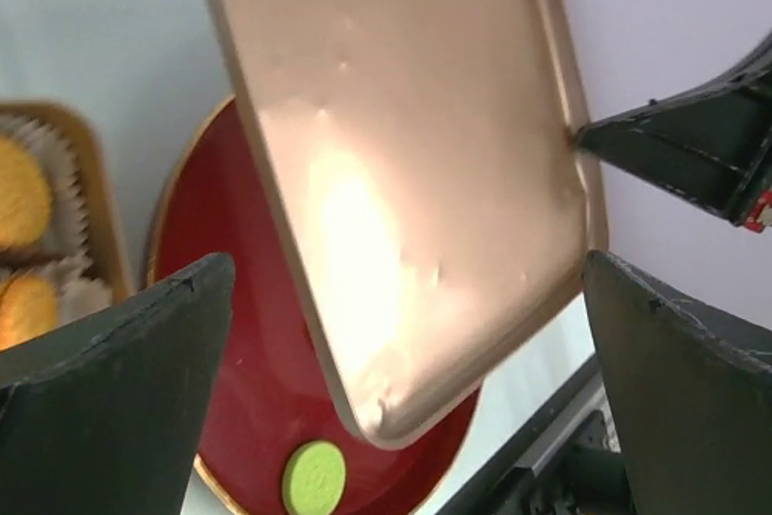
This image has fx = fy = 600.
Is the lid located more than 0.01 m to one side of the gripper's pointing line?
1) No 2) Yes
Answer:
2
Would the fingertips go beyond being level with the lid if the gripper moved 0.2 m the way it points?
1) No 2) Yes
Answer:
2
